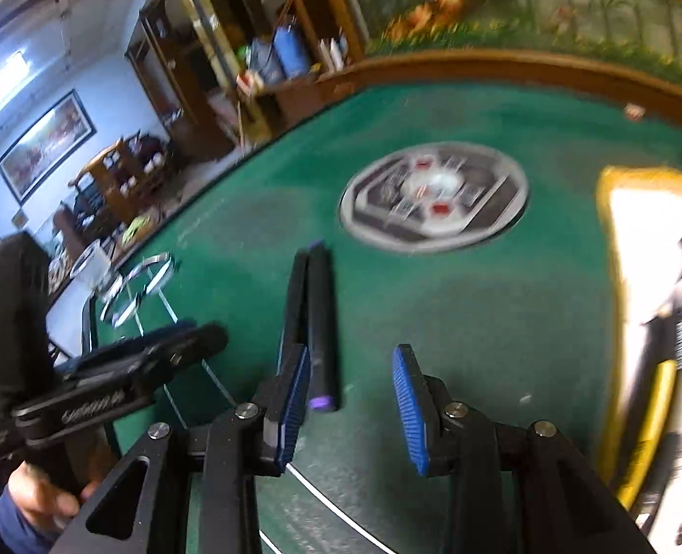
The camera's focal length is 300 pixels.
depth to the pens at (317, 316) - 8.0 in
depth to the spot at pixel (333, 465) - 5.7 in
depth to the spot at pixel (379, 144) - 15.7 in
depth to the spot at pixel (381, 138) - 16.2 in
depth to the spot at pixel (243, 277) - 11.3 in
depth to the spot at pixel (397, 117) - 18.2 in
